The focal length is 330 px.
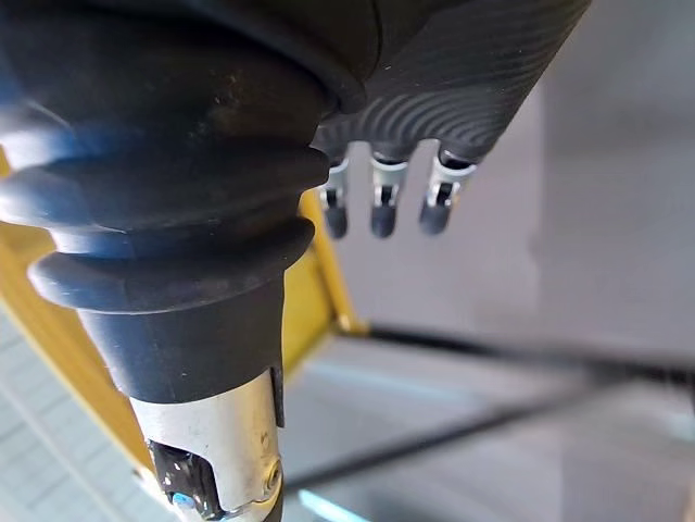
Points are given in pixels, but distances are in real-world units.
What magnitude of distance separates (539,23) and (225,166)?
2.68 inches

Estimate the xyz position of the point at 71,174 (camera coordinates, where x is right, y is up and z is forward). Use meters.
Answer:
(-0.038, 0.014, 0.047)

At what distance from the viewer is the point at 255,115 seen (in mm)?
52

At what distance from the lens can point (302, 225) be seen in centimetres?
7.4

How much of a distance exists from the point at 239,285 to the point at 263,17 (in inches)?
1.64

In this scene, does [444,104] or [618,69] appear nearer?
[444,104]

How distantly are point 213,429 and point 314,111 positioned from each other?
7.6 cm

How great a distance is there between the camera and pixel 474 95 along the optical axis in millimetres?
82

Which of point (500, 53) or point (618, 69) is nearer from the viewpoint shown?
point (500, 53)

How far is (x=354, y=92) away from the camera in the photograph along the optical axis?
0.205 ft

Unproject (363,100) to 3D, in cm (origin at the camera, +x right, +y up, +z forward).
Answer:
(0.5, 3.4, 6.5)

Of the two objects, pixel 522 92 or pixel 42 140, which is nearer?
pixel 42 140

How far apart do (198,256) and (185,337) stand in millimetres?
20

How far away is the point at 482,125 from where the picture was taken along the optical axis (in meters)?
0.094

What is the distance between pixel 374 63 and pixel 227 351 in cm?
6.6

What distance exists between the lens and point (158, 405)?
76 mm

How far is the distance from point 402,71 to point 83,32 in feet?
0.199

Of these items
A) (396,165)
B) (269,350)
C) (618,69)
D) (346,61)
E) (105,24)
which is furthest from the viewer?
(618,69)

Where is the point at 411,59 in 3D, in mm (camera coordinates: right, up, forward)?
(15, 46, 70)

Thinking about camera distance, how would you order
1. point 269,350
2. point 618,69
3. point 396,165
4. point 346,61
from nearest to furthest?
point 346,61, point 269,350, point 396,165, point 618,69

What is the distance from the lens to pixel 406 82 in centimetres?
7.8

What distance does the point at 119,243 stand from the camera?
55 millimetres

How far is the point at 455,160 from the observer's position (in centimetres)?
12.5
